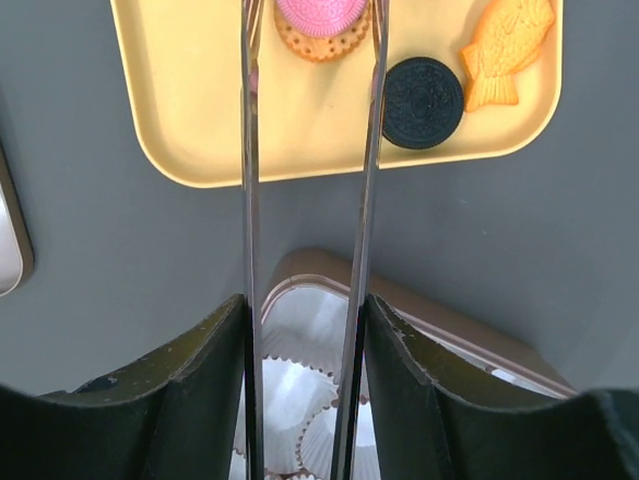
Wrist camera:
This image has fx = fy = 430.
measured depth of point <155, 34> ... 8.7 in
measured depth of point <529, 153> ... 9.4 in
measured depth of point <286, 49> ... 8.8 in
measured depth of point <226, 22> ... 8.7 in
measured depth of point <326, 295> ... 9.5 in
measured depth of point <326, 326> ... 9.2 in
